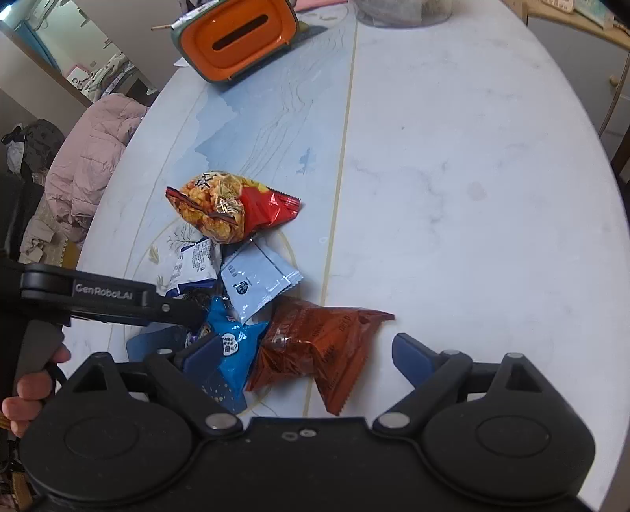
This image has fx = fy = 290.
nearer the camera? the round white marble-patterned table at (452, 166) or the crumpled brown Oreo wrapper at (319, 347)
The crumpled brown Oreo wrapper.
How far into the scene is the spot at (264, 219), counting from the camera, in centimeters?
27 cm.
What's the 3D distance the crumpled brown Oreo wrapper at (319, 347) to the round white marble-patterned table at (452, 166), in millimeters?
206 mm.
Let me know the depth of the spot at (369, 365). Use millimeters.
215 mm.
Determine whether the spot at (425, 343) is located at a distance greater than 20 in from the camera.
No.
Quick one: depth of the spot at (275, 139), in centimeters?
33 cm.
